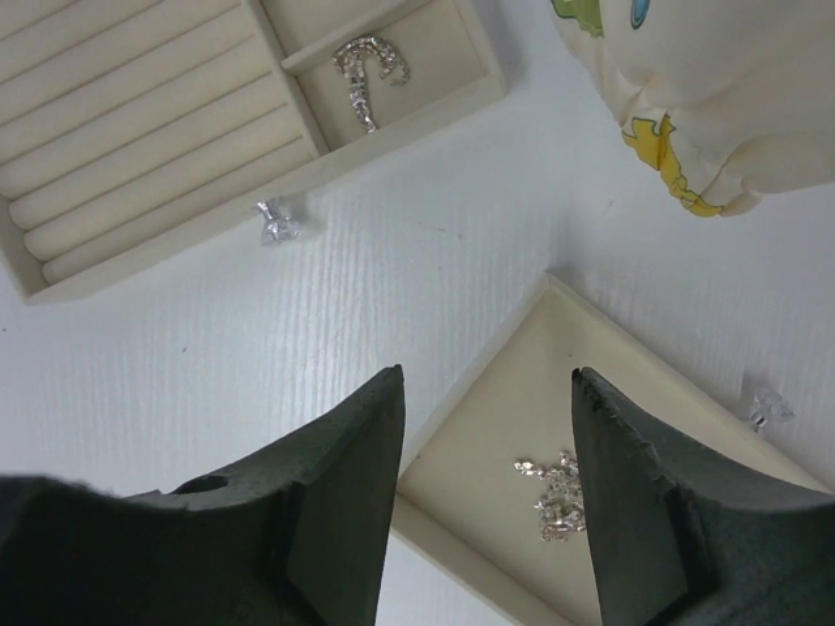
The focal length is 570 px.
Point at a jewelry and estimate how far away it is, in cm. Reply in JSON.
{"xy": [552, 496], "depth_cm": 26.6}
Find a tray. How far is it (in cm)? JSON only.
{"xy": [652, 386], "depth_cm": 25.7}
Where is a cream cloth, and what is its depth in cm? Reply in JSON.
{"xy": [829, 91], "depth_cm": 8.0}
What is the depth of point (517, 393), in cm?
26.1
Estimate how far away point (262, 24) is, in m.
0.23
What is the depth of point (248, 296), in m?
0.27
